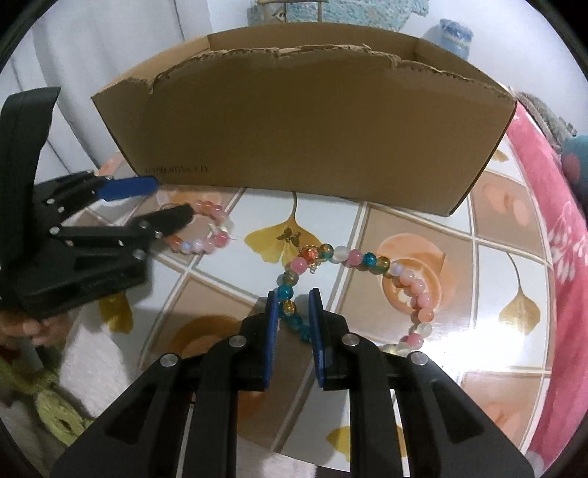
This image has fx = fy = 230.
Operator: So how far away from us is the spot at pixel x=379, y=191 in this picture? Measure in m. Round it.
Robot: ~0.15 m
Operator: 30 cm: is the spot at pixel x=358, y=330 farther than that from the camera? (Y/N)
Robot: N
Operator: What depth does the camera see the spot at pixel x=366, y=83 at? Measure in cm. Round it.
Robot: ~8 cm
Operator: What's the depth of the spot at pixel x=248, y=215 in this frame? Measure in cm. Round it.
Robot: ~16 cm
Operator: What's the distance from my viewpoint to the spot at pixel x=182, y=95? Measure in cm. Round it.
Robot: ~10 cm
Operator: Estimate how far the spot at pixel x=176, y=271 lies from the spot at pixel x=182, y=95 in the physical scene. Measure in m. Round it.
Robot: ~0.12 m
